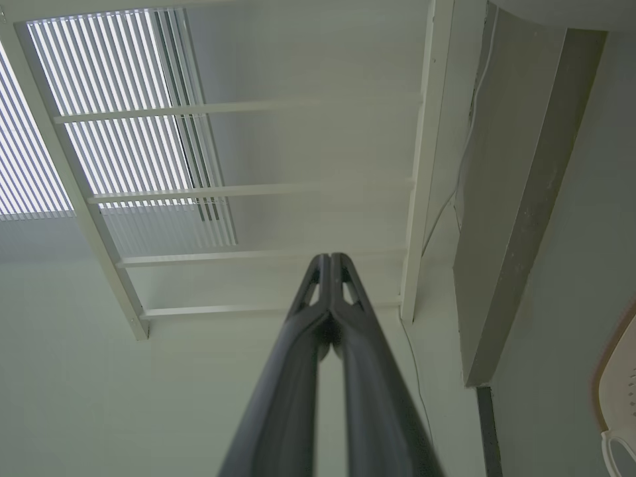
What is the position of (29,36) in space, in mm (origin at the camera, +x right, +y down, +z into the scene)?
(-587, -411, 633)

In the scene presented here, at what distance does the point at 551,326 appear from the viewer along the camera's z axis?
67.8cm

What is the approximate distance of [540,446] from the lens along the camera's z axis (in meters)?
0.730

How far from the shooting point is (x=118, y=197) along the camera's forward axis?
0.814m

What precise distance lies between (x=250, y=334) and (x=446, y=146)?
31.75 inches

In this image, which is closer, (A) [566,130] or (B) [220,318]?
(A) [566,130]

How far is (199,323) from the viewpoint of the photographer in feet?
3.362

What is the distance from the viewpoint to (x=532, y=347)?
74.7cm

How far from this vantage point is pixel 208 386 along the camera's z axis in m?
0.977

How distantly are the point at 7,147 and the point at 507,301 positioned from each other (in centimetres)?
151.6

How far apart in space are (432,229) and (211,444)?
918 millimetres

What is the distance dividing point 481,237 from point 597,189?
30.8 centimetres

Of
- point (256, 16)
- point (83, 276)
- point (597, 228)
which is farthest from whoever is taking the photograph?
point (83, 276)

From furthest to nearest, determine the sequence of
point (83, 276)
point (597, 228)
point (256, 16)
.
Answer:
point (83, 276) > point (256, 16) > point (597, 228)

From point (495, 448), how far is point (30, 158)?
167.8 centimetres

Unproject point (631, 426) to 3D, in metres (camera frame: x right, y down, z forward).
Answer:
(0.386, 0.231, 0.377)

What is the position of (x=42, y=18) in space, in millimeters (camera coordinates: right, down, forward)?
(-535, -429, 604)

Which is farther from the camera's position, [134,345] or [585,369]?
[134,345]

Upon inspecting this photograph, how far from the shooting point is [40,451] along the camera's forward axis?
0.944 metres

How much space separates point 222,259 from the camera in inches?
35.98

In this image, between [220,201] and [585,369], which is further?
[220,201]

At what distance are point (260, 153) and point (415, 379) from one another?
81.9 cm

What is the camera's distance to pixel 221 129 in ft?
2.987
